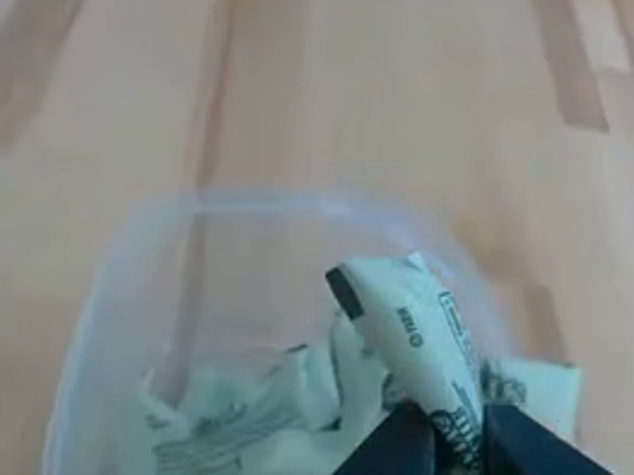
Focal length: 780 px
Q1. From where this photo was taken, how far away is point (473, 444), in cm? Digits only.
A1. 9.6

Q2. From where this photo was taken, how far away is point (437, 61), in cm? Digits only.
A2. 33.7

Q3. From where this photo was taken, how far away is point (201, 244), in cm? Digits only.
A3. 24.2

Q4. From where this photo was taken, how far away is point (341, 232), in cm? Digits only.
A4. 25.6

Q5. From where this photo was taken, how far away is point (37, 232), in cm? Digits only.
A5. 23.2

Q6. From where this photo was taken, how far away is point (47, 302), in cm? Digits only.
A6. 21.6

